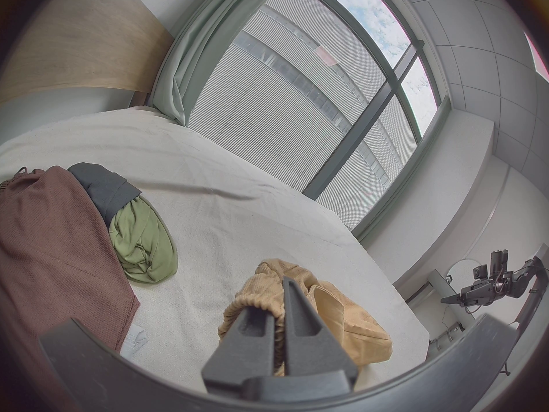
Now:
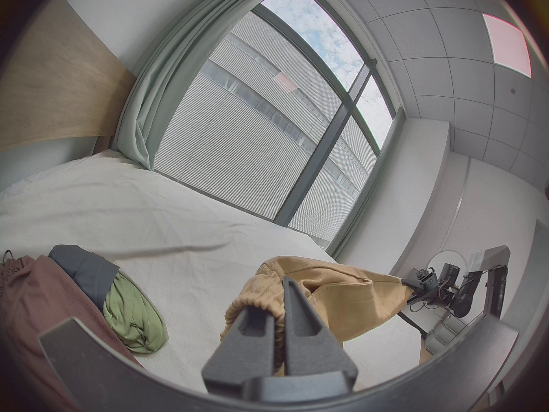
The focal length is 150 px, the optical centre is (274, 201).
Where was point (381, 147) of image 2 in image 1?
[422, 134]
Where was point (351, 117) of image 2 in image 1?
[394, 97]
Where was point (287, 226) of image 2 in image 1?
[315, 200]
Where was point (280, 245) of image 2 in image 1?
[306, 216]
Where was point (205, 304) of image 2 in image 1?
[226, 245]
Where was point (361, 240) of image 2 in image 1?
[386, 232]
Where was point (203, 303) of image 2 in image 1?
[224, 243]
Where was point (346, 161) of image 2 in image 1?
[382, 148]
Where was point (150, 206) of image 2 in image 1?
[183, 154]
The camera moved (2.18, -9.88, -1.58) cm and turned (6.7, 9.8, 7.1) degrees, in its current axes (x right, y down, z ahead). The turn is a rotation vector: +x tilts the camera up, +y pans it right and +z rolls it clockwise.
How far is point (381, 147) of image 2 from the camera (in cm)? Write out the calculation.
Same point in image 1: (422, 134)
Lens distortion: too large to triangulate
Estimated depth ≈ 203.6 cm
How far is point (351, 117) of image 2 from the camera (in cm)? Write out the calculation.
Same point in image 1: (394, 97)
Lens distortion: too large to triangulate
Estimated depth ≈ 156.6 cm
